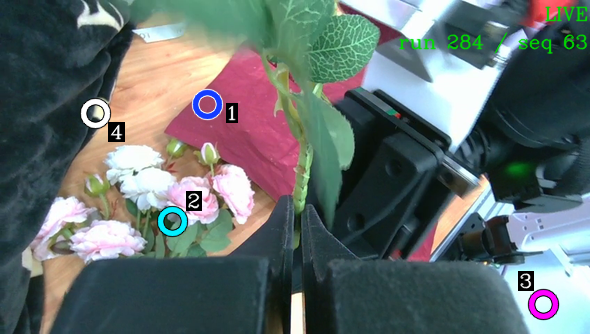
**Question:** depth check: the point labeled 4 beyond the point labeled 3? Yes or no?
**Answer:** No.

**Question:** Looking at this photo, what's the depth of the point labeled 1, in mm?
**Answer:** 533

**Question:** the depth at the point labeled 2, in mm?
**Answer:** 388

